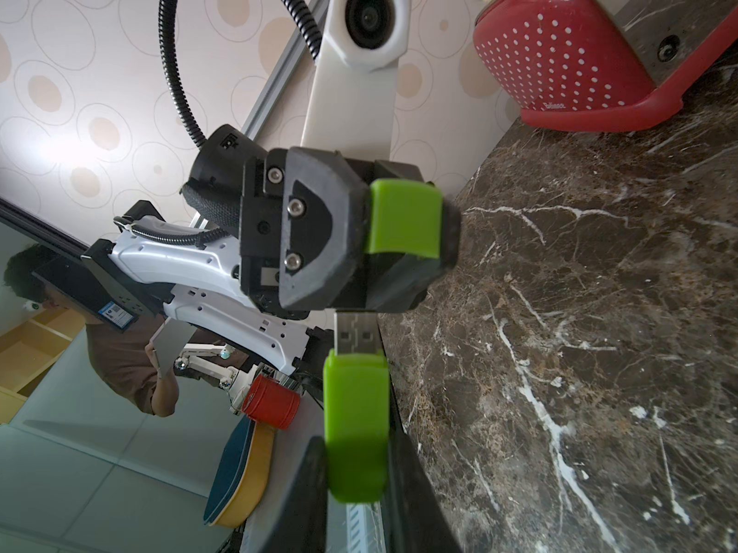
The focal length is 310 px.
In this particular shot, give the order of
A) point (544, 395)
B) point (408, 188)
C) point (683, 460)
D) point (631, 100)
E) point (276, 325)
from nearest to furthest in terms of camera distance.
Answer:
point (408, 188), point (683, 460), point (544, 395), point (631, 100), point (276, 325)

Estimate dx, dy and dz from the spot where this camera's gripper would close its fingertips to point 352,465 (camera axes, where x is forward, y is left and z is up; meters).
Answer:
(-0.009, 0.002, 0.001)

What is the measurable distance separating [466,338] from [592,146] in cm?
28.1

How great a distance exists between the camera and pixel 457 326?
17.46 inches

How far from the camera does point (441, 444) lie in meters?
0.359

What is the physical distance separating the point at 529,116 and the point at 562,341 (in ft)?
1.239

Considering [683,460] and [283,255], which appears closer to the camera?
[283,255]

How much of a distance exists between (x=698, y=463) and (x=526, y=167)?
41.3 centimetres

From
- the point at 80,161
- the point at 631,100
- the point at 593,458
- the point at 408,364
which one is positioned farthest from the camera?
the point at 80,161

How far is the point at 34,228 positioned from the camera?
64.1 centimetres

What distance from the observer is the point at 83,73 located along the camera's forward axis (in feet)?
1.871

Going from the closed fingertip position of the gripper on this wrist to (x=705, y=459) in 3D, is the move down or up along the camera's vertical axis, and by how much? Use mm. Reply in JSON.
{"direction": "down", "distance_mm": 52}

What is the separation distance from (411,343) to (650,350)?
31.3 centimetres

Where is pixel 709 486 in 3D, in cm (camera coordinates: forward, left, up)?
(18.6, -19.6, -11.3)

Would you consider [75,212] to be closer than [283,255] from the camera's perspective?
No

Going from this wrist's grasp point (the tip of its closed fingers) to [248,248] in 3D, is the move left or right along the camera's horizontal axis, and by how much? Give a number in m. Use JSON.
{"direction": "left", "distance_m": 0.056}

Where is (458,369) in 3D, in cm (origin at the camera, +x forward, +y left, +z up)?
(39.9, -11.4, -11.0)

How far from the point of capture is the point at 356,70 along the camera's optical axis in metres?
0.145

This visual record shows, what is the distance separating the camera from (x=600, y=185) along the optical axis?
14.30 inches

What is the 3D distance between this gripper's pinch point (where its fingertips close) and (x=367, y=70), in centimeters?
14.8

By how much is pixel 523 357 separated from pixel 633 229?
0.154m

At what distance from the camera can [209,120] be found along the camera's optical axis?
0.622 metres

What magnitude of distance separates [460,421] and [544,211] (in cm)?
27.3

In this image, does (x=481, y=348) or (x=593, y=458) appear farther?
(x=481, y=348)

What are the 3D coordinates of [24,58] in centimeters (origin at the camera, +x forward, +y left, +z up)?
(55.2, 64.3, 37.9)

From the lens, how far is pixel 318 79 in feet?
0.473

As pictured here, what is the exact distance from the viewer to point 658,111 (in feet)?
1.033
